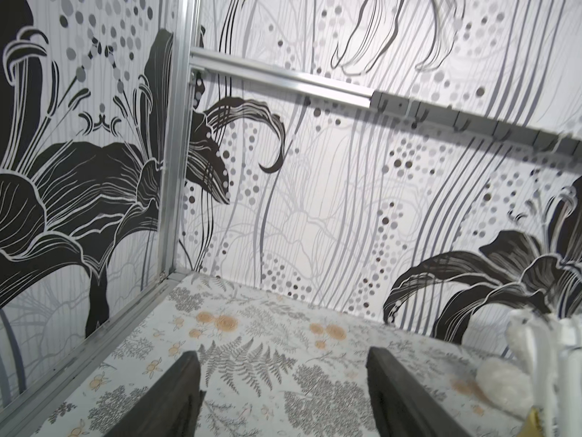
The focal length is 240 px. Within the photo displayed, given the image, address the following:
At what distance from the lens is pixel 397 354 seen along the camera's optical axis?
47.5cm

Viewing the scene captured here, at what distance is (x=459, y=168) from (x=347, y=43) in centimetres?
31.8

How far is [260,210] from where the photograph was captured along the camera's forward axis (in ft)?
1.81

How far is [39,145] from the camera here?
258 mm

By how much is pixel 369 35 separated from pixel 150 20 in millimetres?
371

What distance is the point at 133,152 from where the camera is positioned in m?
0.41

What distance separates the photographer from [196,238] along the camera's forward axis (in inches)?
22.68

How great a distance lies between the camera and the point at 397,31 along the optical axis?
45.3 cm

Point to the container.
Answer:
[533, 421]

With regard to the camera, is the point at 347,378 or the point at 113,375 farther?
the point at 347,378

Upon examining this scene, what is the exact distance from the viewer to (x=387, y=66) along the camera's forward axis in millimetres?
467

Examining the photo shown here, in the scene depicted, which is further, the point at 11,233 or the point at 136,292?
the point at 136,292

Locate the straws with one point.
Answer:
[570, 363]

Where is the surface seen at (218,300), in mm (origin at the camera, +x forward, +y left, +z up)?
(487, 146, -154)

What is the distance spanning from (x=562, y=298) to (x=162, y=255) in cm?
89.5

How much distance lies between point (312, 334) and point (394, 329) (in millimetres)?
202

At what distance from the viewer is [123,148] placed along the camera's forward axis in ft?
1.25

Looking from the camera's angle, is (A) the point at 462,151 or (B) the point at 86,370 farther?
(A) the point at 462,151

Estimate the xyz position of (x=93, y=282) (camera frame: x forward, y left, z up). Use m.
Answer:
(0.380, 0.316, -0.095)
